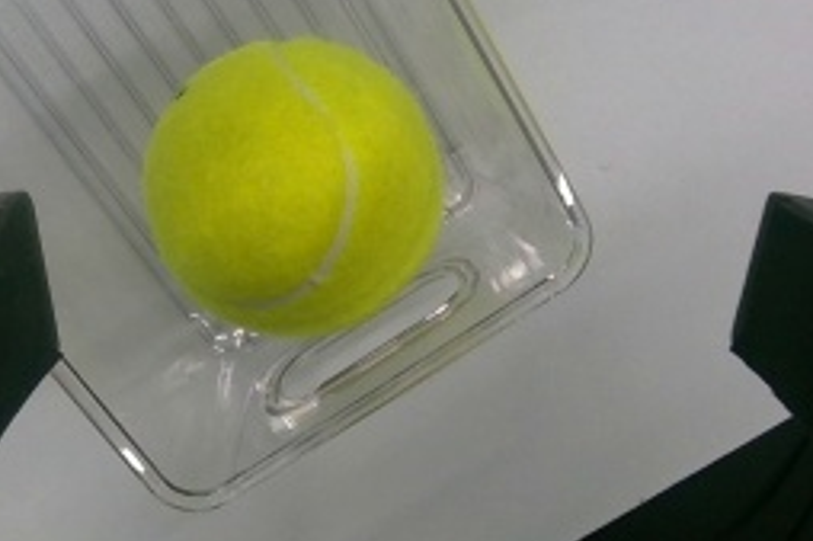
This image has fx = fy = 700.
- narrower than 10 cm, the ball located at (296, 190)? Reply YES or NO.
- YES
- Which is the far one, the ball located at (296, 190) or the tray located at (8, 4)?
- the tray
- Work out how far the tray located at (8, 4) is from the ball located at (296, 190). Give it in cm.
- 10.6 cm
